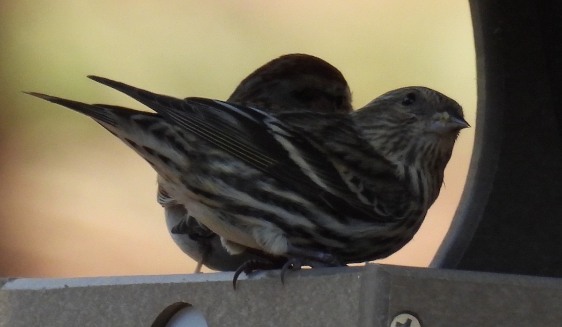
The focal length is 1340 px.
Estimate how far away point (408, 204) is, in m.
0.365
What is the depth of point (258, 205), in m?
0.349
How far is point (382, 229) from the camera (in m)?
0.358
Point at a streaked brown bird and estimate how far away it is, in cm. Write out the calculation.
Pixel: (293, 168)
Opposite edges: (30, 93), (441, 181)
Span in pixels = √((441 − 30)² + (181 − 93)²) = 420 px
Real span ≈ 11.3 cm
Depth = focal length × real span ÷ span in pixels = 1340 × 11.3 ÷ 420 = 36.1 cm
